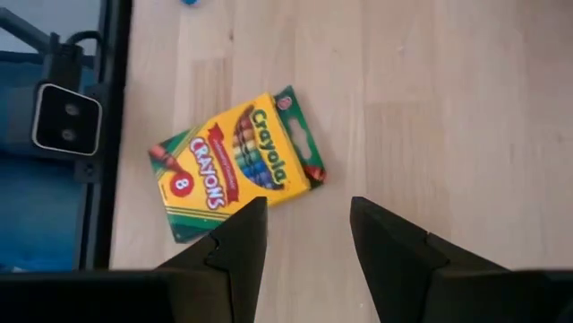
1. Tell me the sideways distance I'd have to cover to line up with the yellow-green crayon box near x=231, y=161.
Left 0.05 metres.
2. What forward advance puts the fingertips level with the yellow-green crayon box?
0.09 metres.
